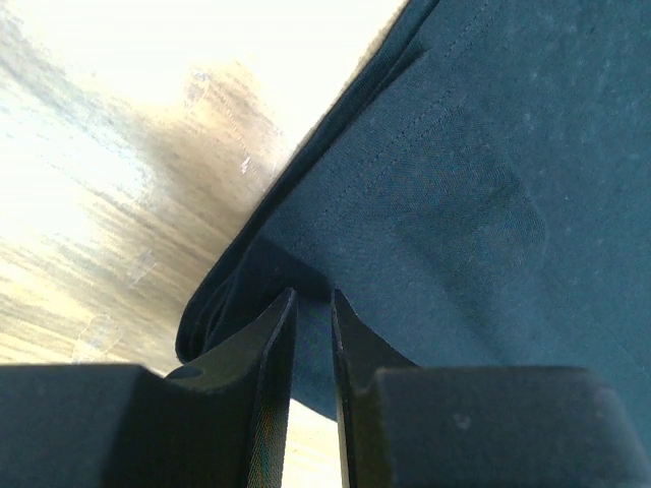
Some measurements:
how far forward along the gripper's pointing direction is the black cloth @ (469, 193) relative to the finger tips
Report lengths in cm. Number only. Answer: 3.7
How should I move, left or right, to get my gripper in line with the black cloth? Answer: right
